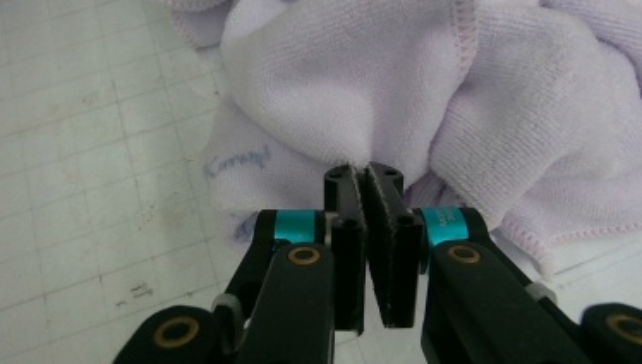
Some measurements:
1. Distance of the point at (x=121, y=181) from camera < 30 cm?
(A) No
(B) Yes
B
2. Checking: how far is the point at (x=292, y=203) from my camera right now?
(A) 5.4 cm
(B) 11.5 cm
B
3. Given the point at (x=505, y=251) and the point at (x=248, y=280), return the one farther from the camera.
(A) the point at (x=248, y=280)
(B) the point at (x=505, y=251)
B
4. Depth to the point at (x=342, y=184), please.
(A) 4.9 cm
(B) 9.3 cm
B
